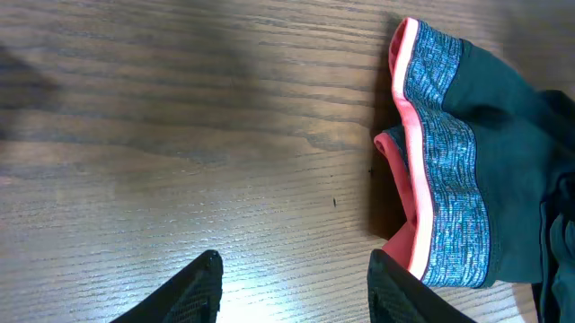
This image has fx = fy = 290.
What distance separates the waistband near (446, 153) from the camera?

6.9 inches

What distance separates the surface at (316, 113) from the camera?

8.2 inches

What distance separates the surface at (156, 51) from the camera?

6.9 inches

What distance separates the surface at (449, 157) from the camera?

6.9 inches

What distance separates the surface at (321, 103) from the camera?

8.2 inches

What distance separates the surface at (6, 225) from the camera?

5.8 inches

